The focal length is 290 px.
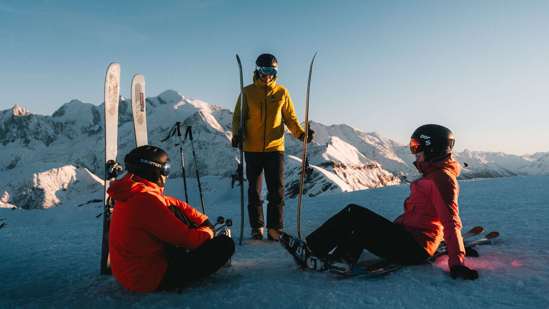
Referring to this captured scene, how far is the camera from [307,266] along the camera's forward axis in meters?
2.54

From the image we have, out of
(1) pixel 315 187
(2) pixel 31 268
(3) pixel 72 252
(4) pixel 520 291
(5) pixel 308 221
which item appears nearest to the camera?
(4) pixel 520 291

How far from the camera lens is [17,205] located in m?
76.2

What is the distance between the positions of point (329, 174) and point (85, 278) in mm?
44194

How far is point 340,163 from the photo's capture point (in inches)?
2649

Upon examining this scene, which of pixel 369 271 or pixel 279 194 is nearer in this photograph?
pixel 369 271

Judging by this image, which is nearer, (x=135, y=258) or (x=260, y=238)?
(x=135, y=258)

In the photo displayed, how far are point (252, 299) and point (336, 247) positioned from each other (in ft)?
3.17

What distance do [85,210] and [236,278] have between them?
44.9 meters

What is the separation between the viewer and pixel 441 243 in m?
2.83

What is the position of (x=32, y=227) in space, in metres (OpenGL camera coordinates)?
(-5.02, -1.51, -6.11)

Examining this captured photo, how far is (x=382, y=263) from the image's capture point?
2.48 m

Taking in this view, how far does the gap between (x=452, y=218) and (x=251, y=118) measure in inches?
101

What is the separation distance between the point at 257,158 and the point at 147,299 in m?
2.17

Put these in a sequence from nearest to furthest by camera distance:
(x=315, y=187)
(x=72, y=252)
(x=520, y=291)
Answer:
1. (x=520, y=291)
2. (x=72, y=252)
3. (x=315, y=187)

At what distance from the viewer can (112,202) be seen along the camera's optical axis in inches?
110

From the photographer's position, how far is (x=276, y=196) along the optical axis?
386cm

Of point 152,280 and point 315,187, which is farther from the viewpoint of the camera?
point 315,187

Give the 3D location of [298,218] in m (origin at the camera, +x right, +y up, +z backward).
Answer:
(0.31, -0.84, -3.89)

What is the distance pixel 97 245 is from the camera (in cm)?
399

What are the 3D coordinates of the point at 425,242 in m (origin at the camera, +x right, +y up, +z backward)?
(1.22, -0.71, -2.38)

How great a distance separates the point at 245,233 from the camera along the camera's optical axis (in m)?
4.30

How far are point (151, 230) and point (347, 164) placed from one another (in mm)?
75336
